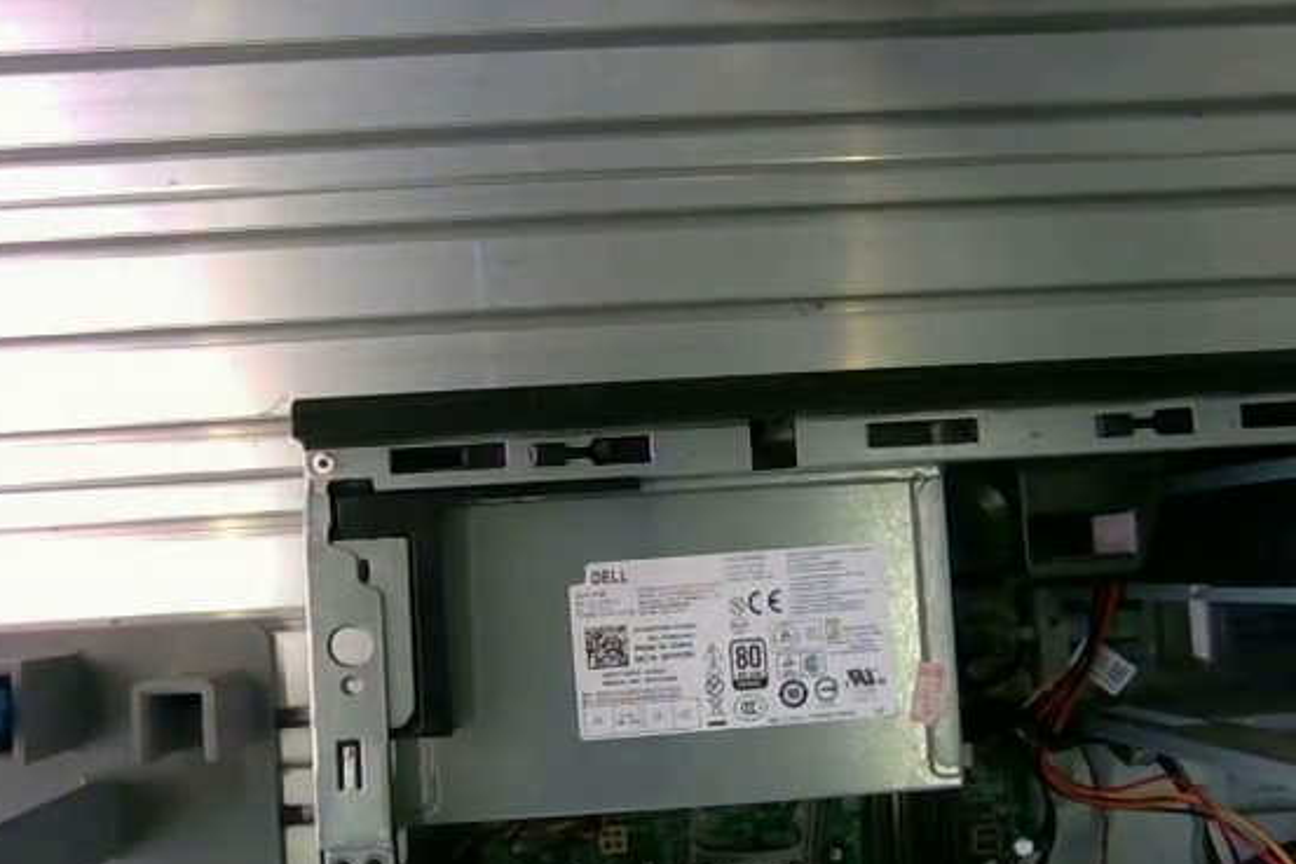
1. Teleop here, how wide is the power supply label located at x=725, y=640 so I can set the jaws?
1.6 inches
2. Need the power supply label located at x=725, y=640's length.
3.0 inches
